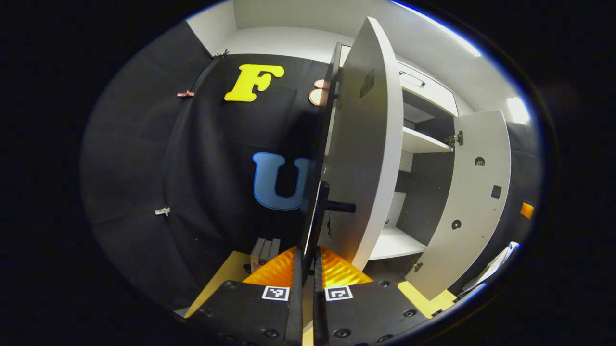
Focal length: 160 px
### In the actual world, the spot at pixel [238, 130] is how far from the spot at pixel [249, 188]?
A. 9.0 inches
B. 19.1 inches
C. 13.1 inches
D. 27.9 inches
C.

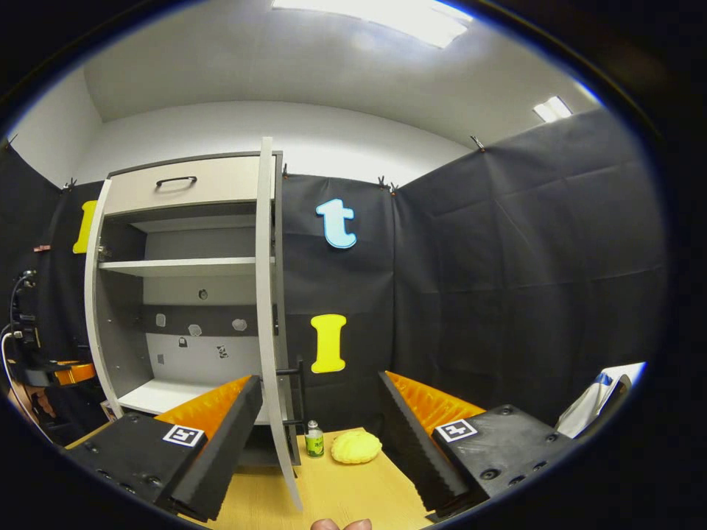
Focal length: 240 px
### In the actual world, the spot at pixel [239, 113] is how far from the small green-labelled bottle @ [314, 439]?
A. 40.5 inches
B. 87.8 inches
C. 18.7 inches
B.

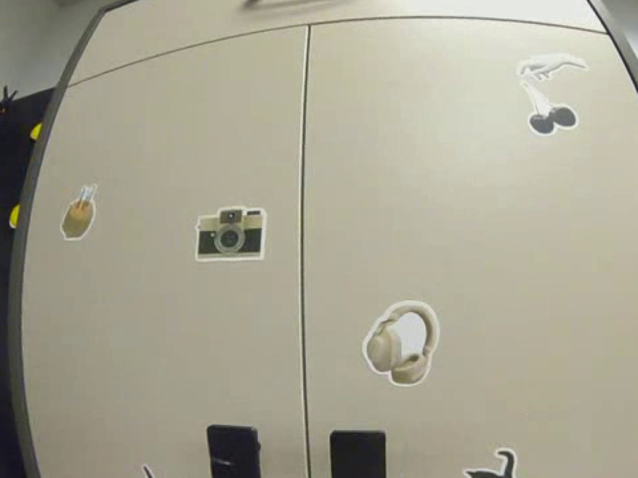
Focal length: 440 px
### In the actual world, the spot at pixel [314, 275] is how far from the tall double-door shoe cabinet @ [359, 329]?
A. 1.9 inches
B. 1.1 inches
A.

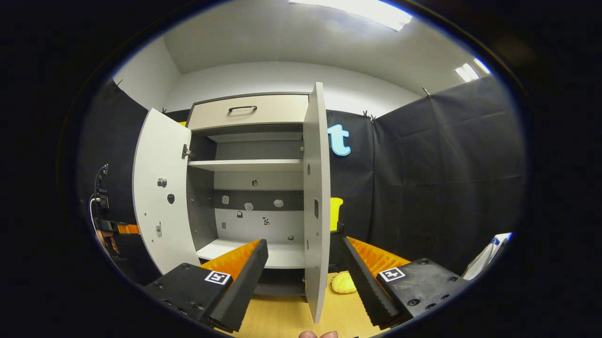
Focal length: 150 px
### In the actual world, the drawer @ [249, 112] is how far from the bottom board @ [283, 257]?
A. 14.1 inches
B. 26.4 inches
B.

